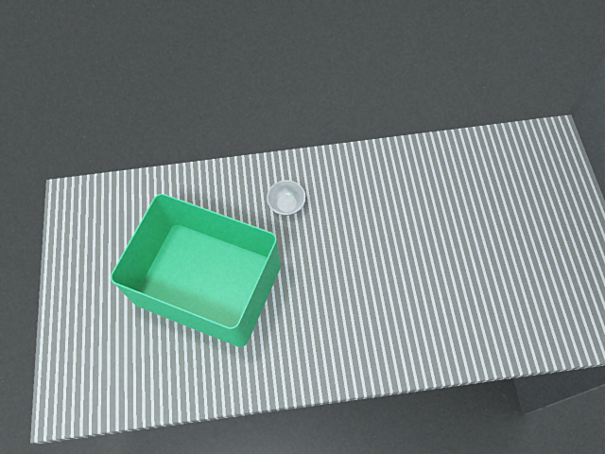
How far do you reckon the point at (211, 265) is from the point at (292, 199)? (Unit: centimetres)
22.3 centimeters

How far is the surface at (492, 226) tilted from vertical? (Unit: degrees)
90 deg

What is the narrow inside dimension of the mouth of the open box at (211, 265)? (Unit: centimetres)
18.8 centimeters

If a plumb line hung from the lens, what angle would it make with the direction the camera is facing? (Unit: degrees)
25 deg

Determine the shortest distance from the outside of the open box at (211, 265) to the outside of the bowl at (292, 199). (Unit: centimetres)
8.6 centimeters

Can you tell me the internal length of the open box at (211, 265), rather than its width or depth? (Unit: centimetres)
24.7 centimeters

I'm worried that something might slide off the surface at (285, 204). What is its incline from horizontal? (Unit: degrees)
0 deg

